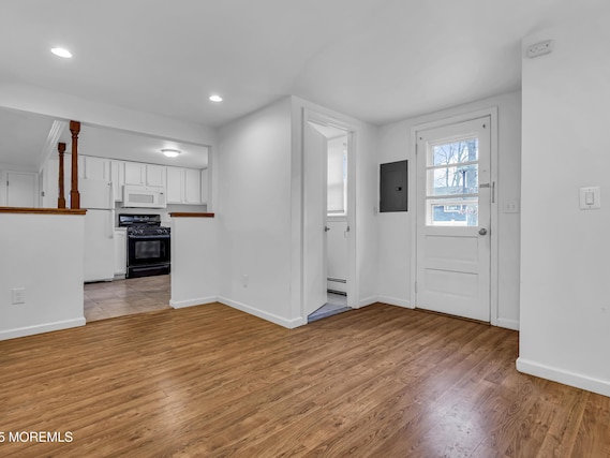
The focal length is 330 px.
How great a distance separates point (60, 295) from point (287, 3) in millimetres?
3176

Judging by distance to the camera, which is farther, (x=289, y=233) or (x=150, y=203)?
(x=150, y=203)

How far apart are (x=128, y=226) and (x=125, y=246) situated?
437mm

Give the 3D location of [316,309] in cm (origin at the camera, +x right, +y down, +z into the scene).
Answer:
(14, 91, 372)

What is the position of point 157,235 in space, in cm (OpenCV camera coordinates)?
(-287, 13, 641)

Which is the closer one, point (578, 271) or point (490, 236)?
point (578, 271)

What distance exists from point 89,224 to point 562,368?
20.8 feet

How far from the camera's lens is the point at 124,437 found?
5.04 ft

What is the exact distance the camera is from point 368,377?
7.06ft

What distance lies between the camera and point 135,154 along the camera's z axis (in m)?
5.82

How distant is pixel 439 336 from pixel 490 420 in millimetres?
1291

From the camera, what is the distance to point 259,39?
222cm

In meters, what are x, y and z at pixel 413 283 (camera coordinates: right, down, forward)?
(1.27, 0.64, 3.82)

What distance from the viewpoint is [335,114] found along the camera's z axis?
11.8 feet

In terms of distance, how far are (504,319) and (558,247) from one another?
1360 mm

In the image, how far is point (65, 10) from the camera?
6.34 ft

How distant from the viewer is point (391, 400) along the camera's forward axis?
1.86 m

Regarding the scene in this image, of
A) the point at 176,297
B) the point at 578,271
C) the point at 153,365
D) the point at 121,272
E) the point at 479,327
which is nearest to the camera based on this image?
the point at 578,271

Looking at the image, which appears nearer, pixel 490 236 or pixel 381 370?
pixel 381 370

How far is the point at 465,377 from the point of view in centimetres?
214

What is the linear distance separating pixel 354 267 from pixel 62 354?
2.84 m

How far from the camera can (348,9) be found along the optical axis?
6.24 feet

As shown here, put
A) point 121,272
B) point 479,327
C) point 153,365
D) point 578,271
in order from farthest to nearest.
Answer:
point 121,272 > point 479,327 > point 153,365 > point 578,271
